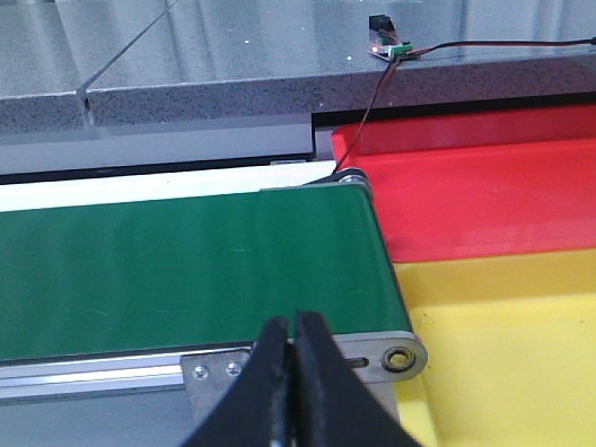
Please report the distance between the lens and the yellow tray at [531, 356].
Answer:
33.3 cm, roughly.
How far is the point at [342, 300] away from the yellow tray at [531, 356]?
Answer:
roughly 12.9 cm
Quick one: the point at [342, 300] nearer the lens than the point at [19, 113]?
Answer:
yes
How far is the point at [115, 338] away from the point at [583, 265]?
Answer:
I'd say 29.2 cm.
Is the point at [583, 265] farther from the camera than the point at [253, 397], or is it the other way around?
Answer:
The point at [583, 265].
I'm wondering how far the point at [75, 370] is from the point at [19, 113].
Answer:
36.9 cm or so.
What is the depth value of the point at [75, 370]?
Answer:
Looks like 26.5 cm.
